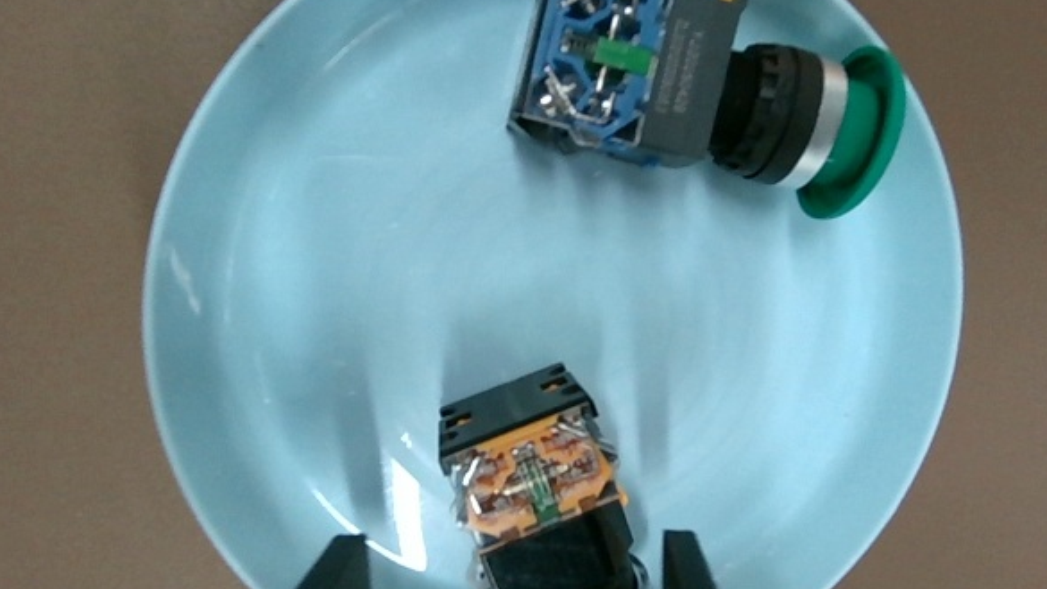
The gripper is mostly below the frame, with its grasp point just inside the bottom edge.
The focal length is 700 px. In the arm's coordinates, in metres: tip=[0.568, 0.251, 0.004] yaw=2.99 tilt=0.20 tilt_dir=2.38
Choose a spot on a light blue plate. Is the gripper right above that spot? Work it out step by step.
Light blue plate: at (340, 312)
Where the gripper would land: (516, 561)
Error right in the image ≈ -0.037 m
Error up in the image ≈ 0.060 m
Image right, in the arm's axes = (cos(yaw), sin(yaw)) = (cos(2.99), sin(2.99)) = (-0.989, 0.151)
Image up, in the arm's axes = (-sin(yaw), cos(yaw)) = (-0.151, -0.989)
Move = error right × image right + error up × image up = -0.037 × (-0.989, 0.151) + 0.060 × (-0.151, -0.989) = (0.028, -0.065) m
Target = tip + move = (0.568, 0.251) + (0.028, -0.065) = (0.596, 0.186) m
Distance to move = √(0.028² + (-0.065)²) = 0.071 m
Lined up (within 0.02 m)? 0.071 ≥ 0.02, so no
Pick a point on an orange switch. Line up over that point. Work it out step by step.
Orange switch: at (528, 480)
Where the gripper would land: (516, 561)
Error right in the image ≈ 0.002 m
Error up in the image ≈ 0.025 m
Image right, in the arm's axes = (cos(yaw), sin(yaw)) = (cos(2.99), sin(2.99)) = (-0.989, 0.151)
Image up, in the arm's axes = (-sin(yaw), cos(yaw)) = (-0.151, -0.989)
Move = error right × image right + error up × image up = 0.002 × (-0.989, 0.151) + 0.025 × (-0.151, -0.989) = (-0.006, -0.024) m
Target = tip + move = (0.568, 0.251) + (-0.006, -0.024) = (0.562, 0.227) m
Distance to move = √((-0.006)² + (-0.024)²) = 0.025 m
Lined up before the move (within 0.02 m)? 0.025 ≥ 0.02, so no
